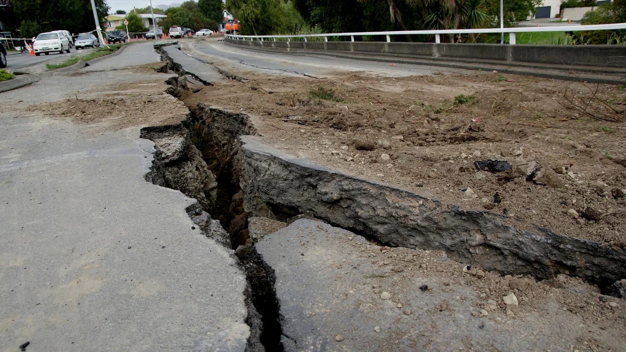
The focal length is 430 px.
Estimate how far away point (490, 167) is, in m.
3.855
